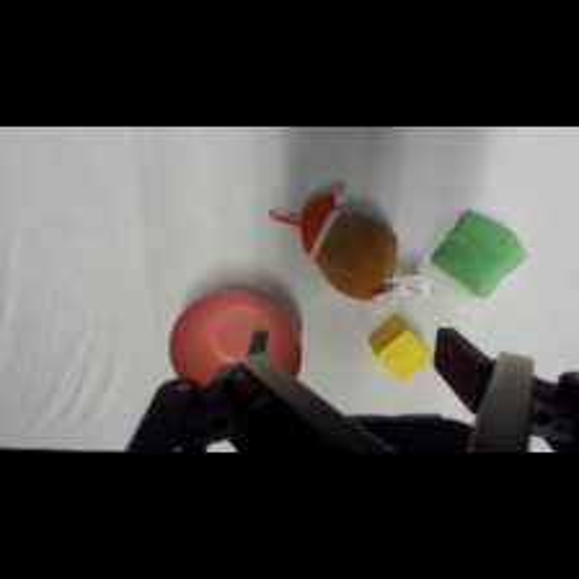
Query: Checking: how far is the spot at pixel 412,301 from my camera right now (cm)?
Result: 44.1cm.
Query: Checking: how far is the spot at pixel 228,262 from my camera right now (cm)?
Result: 43.1cm.
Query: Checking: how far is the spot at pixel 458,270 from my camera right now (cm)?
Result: 39.1cm.
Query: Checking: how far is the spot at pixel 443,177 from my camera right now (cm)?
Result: 39.2cm.
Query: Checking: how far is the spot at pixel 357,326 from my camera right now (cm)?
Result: 45.5cm.
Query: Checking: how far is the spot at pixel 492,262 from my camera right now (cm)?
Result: 37.1cm.
